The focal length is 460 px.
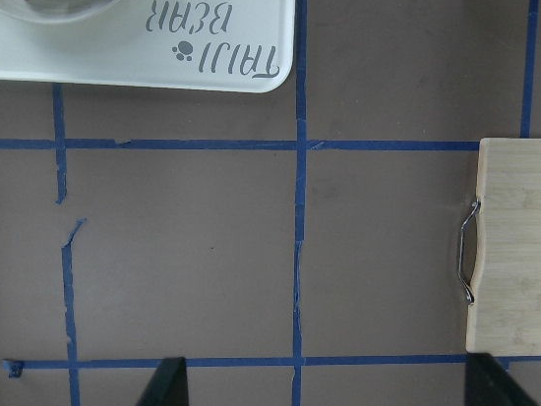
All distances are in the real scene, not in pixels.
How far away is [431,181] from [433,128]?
55 millimetres

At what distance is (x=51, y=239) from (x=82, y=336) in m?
0.109

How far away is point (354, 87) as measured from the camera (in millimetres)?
462

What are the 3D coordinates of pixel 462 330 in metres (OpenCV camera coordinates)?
(0.213, 0.142, 0.499)

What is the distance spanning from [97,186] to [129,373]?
0.673 feet

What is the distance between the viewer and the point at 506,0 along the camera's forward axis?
451 mm

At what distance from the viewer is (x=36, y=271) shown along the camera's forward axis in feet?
1.584

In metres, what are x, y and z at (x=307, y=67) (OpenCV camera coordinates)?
(0.037, -0.137, 0.459)

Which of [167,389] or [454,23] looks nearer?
[167,389]

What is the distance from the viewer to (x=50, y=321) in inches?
19.36

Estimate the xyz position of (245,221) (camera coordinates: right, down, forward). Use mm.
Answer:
(-26, 20, 481)

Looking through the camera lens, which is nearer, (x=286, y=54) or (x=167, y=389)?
(x=167, y=389)

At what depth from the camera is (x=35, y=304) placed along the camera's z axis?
0.488 m

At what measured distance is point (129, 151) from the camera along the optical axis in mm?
469

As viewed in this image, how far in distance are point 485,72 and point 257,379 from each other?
40.8cm

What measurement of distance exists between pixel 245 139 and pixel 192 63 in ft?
0.296

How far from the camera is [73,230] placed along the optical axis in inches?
18.79

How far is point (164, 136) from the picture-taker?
1.533ft

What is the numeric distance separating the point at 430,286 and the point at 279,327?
6.69 inches

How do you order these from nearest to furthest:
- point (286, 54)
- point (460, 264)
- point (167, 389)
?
point (167, 389) → point (286, 54) → point (460, 264)

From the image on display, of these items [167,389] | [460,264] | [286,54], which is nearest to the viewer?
[167,389]

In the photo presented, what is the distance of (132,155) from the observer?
469 millimetres

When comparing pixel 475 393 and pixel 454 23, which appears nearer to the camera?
pixel 475 393
